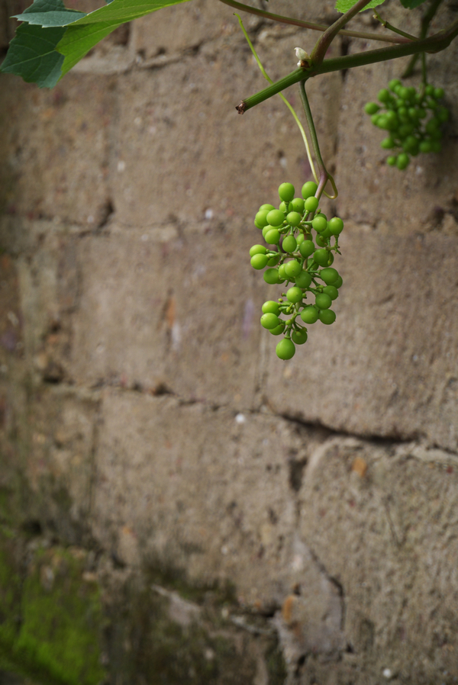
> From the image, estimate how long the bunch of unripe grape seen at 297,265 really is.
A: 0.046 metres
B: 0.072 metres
B
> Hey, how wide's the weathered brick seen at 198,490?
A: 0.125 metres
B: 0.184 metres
A
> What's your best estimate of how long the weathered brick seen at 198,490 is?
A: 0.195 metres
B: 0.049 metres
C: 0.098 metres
A
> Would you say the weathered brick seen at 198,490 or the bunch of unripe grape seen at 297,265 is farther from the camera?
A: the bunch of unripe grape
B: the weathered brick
B
